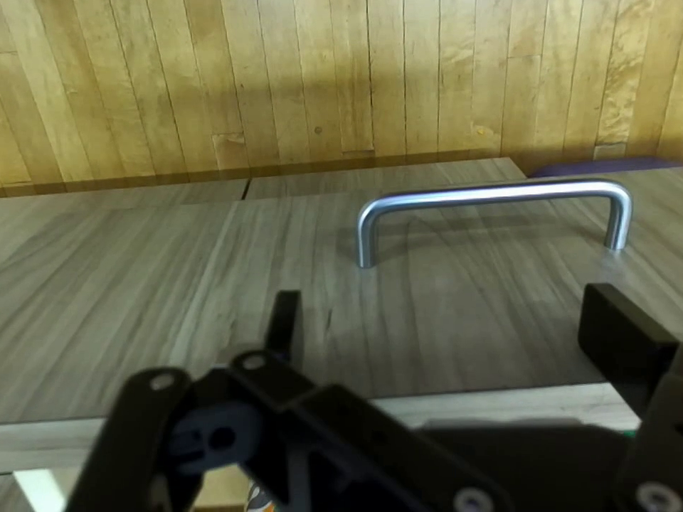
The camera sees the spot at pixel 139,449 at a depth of 8.7 cm.
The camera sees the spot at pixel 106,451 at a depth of 8.7 cm.
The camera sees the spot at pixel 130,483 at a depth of 7.9 cm.
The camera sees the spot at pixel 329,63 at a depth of 87.0 cm.
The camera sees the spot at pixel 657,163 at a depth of 90.7 cm.
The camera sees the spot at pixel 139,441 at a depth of 8.8 cm.
